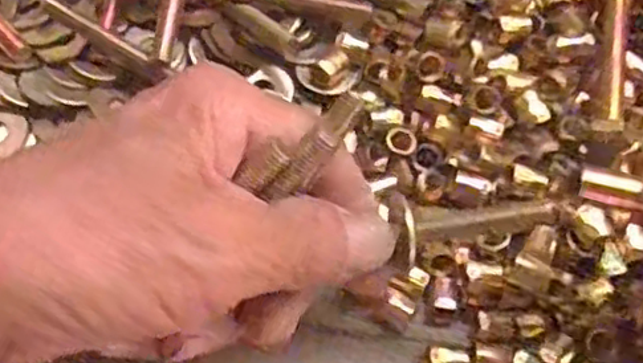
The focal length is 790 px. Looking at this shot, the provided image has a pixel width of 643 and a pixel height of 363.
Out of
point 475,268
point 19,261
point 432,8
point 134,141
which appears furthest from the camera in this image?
point 432,8

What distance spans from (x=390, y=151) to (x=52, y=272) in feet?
0.446

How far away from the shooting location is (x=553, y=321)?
0.825ft

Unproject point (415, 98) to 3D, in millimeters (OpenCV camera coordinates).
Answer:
(31, -28, 270)

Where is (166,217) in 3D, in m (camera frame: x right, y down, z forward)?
(-0.033, 0.008, 0.166)

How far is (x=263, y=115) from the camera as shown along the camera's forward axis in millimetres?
194

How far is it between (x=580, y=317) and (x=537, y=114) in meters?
0.063

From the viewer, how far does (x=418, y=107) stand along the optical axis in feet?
0.887

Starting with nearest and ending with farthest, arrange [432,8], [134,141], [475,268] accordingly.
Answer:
[134,141] → [475,268] → [432,8]

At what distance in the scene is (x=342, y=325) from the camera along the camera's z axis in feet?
0.793

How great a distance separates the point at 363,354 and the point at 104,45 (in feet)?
0.427

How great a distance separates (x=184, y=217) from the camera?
168 mm

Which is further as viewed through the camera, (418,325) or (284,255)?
(418,325)

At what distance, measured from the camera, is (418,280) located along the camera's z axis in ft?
0.819

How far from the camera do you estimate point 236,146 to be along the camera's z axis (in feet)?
0.624

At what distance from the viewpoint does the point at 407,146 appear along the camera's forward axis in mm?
265

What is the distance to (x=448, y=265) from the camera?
9.90 inches

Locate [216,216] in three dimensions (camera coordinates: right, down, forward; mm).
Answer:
(-23, 8, 174)

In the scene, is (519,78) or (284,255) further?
(519,78)

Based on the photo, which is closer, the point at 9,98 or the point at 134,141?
the point at 134,141

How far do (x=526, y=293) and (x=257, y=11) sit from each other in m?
0.127

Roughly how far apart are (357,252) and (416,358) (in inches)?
2.24
